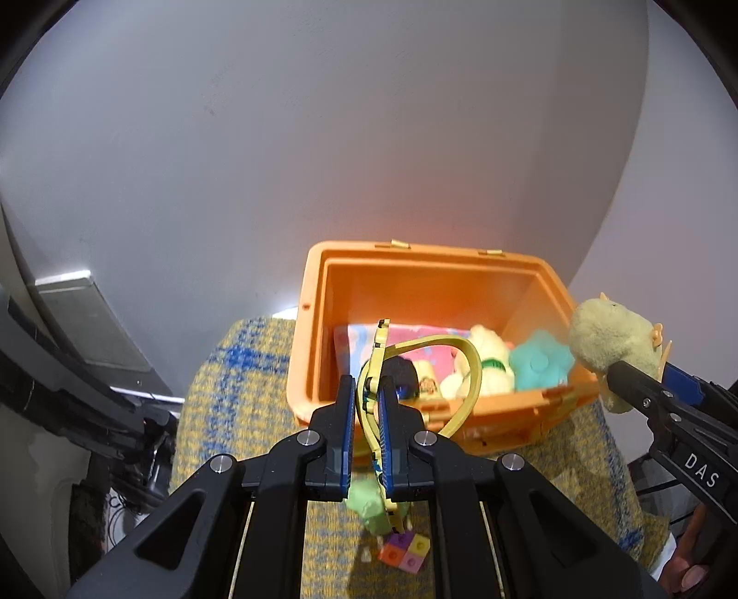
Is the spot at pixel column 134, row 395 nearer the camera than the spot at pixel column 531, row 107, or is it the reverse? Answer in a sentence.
The spot at pixel column 531, row 107 is nearer the lens.
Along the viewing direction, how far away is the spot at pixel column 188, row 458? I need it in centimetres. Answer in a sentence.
It's 24.1 cm away.
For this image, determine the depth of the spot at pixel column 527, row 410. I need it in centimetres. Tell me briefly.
18.3 cm, roughly.
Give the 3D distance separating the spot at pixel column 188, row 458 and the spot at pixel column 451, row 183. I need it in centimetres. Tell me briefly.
Around 44.1 cm.
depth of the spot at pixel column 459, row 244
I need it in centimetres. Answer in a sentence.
I'd estimate 36.2 cm.
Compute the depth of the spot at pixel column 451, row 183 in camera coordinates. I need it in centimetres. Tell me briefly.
Roughly 30.3 cm from the viewpoint.
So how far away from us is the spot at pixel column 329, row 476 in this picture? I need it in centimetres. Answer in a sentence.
That's 6.7 cm.
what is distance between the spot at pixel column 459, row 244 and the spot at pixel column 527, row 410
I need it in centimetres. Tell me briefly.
Around 24.4 cm.
